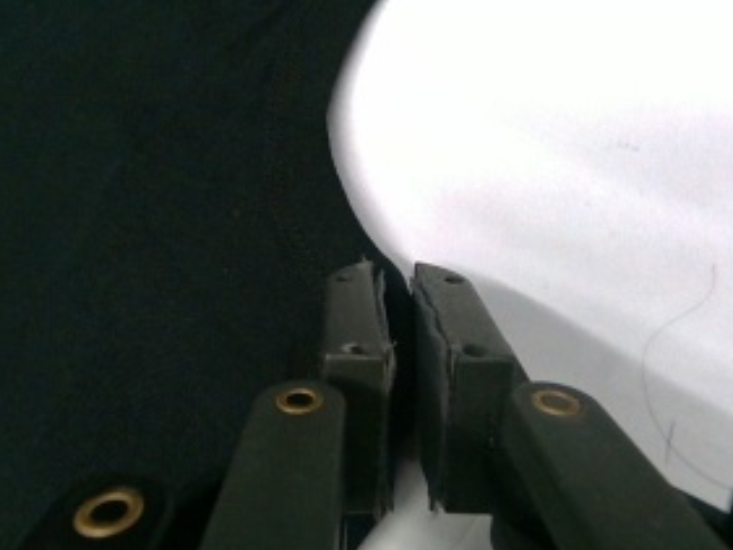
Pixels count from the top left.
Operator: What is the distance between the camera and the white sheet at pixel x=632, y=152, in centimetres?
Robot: 12.0 centimetres.
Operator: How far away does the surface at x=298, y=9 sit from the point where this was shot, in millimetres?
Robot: 154 millimetres.
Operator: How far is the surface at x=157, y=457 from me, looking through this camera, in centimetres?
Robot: 11.2 centimetres.
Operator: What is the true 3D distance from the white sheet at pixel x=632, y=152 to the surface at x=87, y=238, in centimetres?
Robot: 12.7 centimetres.
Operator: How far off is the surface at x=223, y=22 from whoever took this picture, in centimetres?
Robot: 15.7 centimetres.
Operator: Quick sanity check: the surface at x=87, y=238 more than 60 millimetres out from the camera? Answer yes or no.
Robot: Yes.
